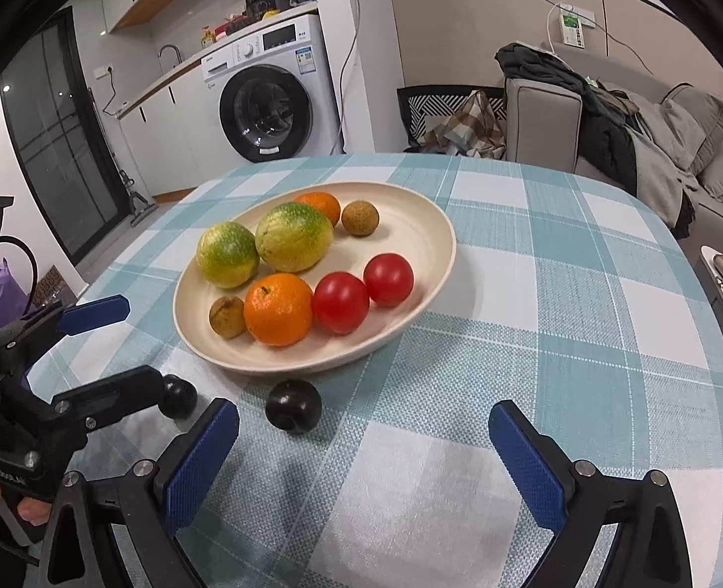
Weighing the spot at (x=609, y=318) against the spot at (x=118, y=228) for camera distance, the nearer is the spot at (x=609, y=318).
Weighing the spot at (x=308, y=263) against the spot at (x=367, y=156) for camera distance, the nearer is the spot at (x=308, y=263).
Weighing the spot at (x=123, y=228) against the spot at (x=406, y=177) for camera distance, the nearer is the spot at (x=406, y=177).
